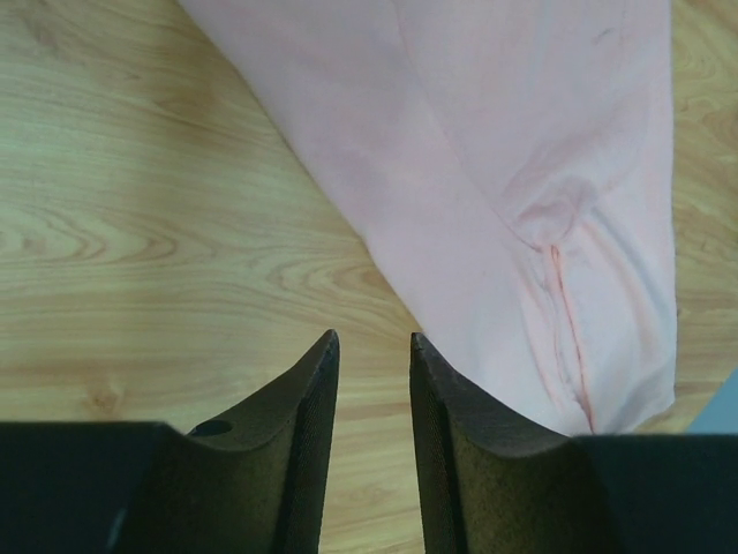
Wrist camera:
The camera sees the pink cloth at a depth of 0.26 m.
